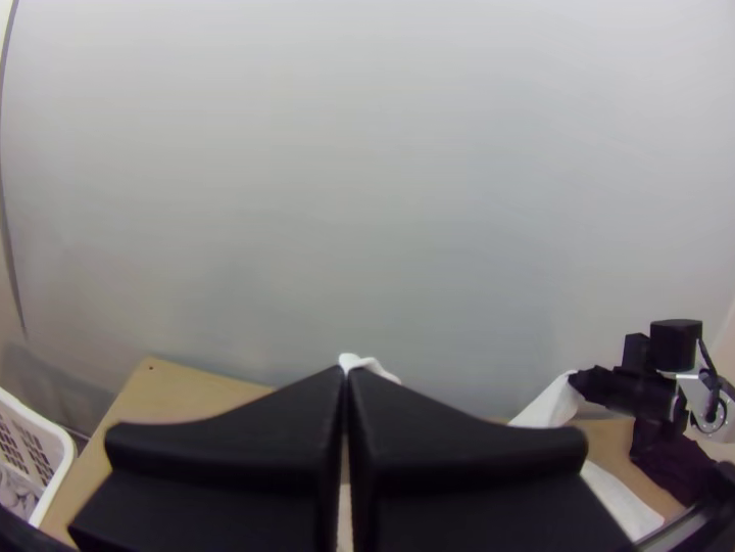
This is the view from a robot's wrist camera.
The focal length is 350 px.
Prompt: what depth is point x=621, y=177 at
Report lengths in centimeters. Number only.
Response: 45.4

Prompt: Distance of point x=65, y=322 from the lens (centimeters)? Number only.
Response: 49.6

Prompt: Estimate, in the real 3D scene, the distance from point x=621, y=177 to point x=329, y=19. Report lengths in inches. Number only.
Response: 19.6

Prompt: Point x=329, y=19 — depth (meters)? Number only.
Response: 0.352

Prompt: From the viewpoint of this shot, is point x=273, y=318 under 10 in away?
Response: no

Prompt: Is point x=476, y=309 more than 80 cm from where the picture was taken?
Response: no

